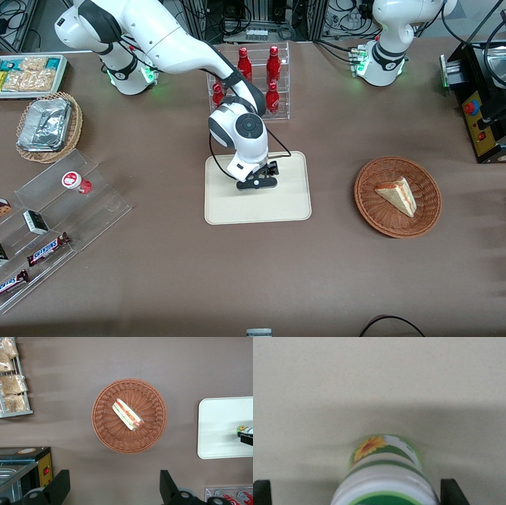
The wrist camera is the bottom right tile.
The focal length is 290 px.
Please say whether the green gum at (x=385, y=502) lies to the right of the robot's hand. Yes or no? yes
